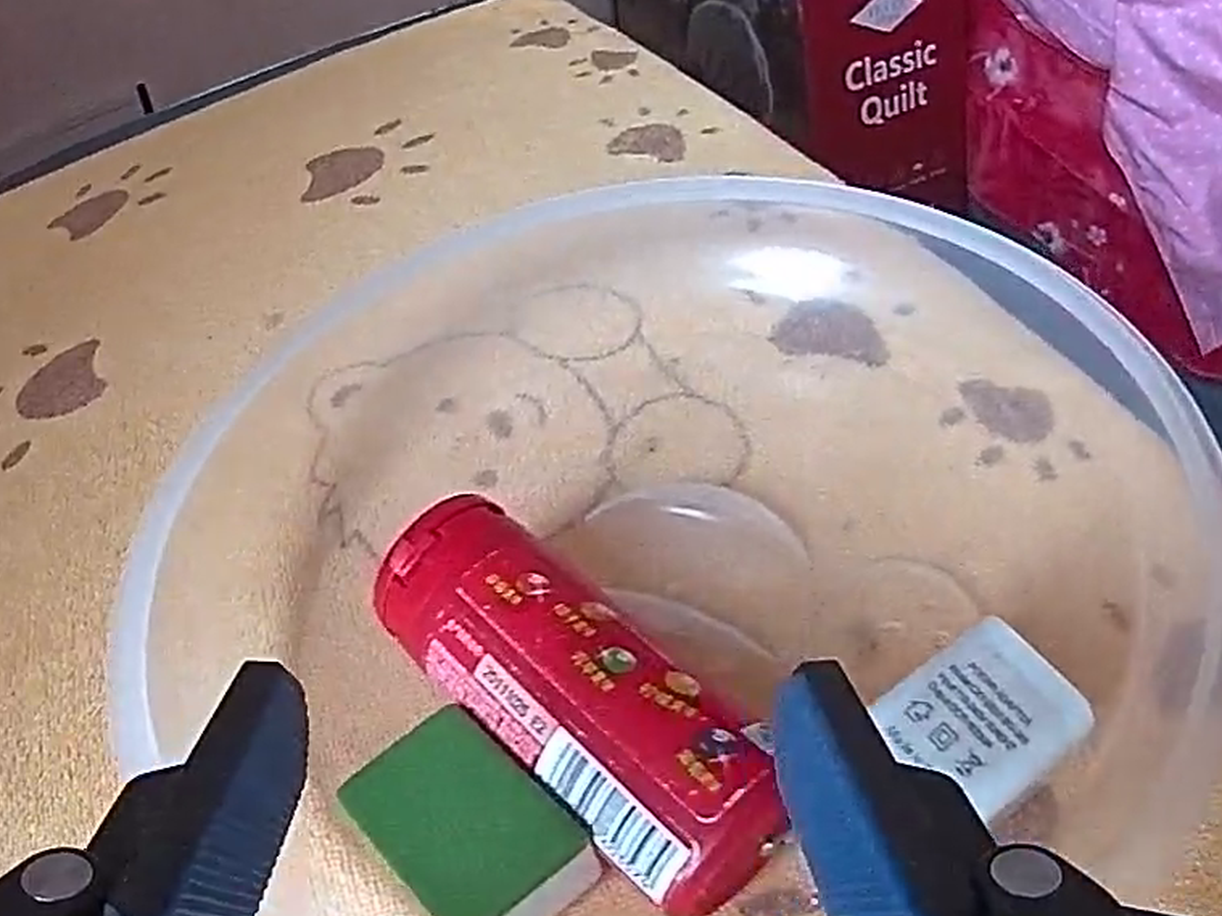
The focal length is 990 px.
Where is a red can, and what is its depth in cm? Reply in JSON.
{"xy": [662, 767], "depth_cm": 14.8}
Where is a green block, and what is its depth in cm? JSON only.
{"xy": [464, 825], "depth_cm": 15.7}
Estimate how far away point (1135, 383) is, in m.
0.183
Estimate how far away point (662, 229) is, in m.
0.278
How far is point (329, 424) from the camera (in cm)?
27.2
